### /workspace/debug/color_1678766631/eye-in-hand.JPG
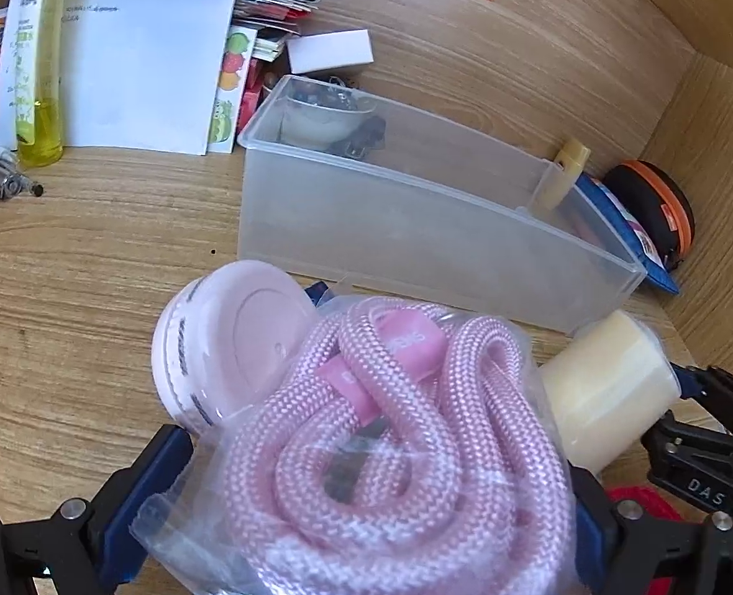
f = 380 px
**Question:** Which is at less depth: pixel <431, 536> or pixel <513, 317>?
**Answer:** pixel <431, 536>

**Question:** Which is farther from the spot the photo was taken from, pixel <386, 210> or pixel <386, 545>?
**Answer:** pixel <386, 210>

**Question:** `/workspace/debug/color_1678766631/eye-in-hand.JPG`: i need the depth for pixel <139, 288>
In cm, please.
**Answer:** 16.6 centimetres

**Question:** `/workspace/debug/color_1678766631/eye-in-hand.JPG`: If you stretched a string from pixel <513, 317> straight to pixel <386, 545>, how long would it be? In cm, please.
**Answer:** 20.8 centimetres

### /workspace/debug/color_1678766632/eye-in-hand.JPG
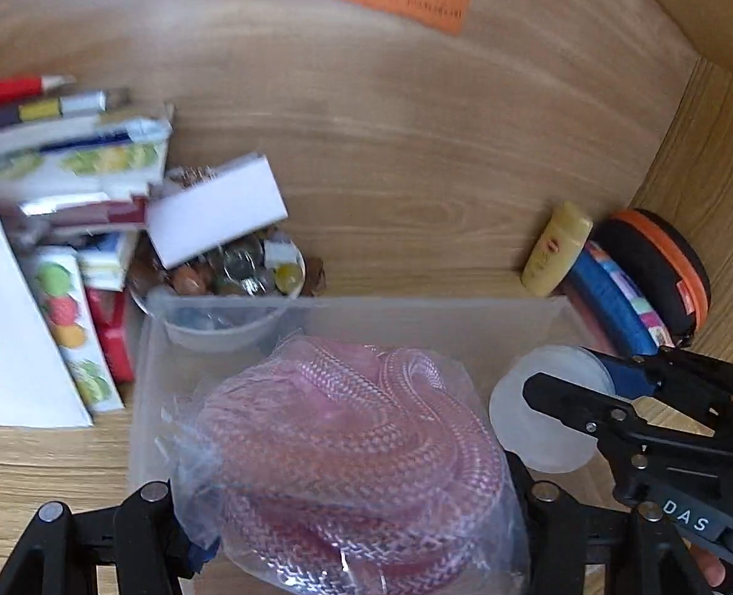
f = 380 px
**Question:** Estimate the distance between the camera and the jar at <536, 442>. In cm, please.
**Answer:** 15.7 centimetres

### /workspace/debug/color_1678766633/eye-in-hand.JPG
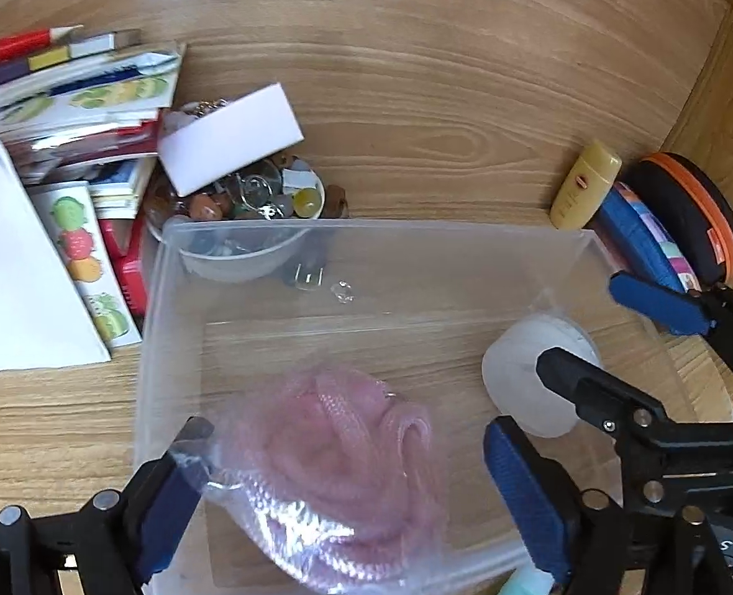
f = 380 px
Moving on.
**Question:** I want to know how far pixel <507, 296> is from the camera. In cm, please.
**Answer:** 26.3 centimetres

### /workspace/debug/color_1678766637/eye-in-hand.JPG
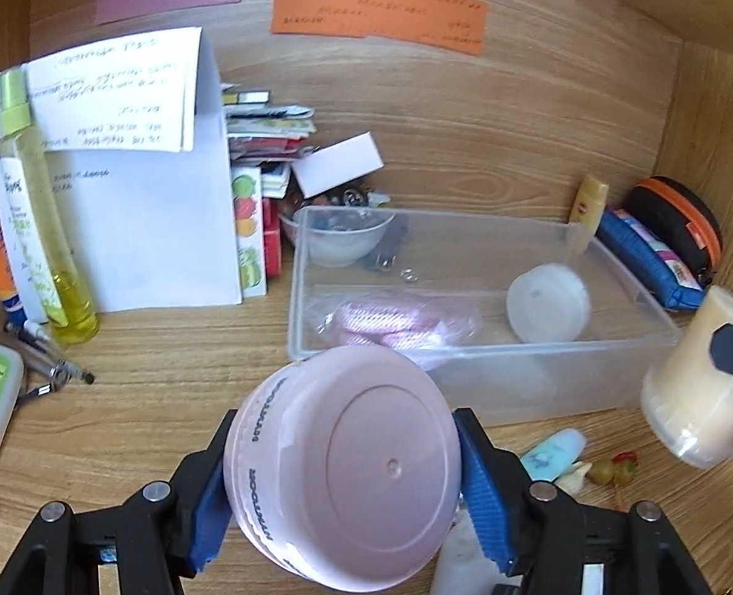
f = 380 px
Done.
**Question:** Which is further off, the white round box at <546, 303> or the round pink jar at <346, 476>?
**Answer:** the white round box

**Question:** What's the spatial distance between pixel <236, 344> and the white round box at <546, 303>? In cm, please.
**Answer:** 22.9 centimetres

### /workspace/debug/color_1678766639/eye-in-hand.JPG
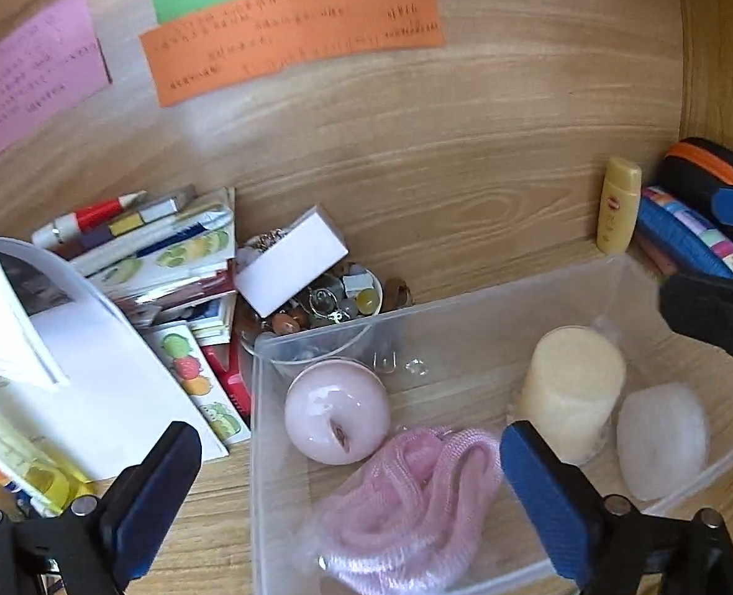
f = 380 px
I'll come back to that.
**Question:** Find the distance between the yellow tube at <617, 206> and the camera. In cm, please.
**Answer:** 31.3 centimetres

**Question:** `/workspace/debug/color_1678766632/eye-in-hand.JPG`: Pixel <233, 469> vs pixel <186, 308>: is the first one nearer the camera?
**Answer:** yes

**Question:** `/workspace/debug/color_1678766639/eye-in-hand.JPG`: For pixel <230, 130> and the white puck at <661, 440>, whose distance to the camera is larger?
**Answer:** pixel <230, 130>

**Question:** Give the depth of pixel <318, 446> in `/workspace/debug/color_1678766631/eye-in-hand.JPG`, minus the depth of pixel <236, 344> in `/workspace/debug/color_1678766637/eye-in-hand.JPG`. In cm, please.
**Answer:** -18.4 centimetres

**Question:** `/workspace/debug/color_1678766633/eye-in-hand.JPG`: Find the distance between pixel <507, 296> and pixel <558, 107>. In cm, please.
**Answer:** 19.0 centimetres

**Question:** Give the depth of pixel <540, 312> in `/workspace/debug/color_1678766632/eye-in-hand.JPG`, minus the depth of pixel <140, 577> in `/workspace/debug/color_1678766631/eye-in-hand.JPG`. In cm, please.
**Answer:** 16.0 centimetres

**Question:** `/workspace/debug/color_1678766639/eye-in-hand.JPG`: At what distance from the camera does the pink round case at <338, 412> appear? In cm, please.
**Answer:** 19.7 centimetres

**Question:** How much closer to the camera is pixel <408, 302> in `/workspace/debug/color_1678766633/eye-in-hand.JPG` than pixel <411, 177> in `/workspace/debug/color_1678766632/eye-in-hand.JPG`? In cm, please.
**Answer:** 3.9 centimetres

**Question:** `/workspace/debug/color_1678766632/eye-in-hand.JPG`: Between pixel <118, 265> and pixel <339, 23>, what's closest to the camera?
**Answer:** pixel <118, 265>

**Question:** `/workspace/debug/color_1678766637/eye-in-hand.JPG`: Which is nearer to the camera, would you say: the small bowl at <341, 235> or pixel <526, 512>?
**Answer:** pixel <526, 512>

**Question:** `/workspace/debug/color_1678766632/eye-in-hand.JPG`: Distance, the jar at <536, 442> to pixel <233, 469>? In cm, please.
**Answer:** 14.1 centimetres

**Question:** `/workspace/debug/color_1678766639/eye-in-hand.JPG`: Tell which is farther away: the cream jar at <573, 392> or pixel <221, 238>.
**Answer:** pixel <221, 238>

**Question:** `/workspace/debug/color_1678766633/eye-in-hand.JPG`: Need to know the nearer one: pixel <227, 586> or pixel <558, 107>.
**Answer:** pixel <227, 586>

